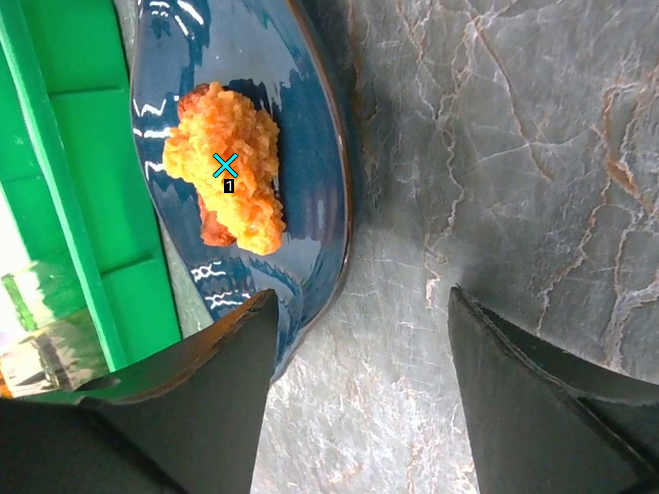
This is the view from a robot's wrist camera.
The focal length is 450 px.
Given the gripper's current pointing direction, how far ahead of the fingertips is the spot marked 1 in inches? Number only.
1.6

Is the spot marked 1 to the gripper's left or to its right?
left

